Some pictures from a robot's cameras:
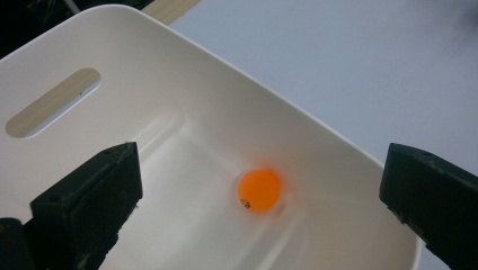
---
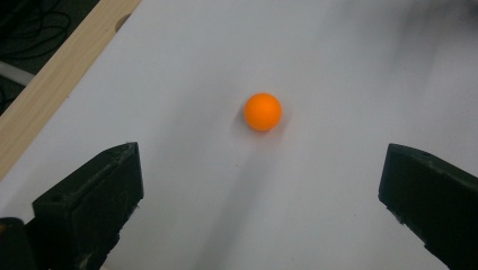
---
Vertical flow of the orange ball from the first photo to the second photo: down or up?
up
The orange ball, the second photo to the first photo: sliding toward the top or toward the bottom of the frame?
toward the bottom
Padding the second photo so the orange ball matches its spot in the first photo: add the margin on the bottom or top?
top
